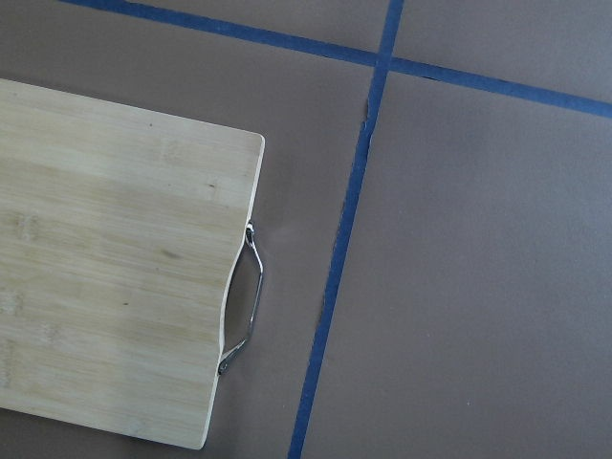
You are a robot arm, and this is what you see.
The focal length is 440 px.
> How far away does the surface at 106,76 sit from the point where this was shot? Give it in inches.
The surface at 106,76 sits about 13.0 in away.
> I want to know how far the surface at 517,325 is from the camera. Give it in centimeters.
Looks like 33.9 cm.
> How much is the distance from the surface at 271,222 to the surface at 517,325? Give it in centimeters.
Estimated: 20.5 cm.
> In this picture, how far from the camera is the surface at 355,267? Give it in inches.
Close to 13.3 in.
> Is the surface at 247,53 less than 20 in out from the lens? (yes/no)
yes
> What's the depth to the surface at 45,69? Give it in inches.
Approximately 13.0 in.
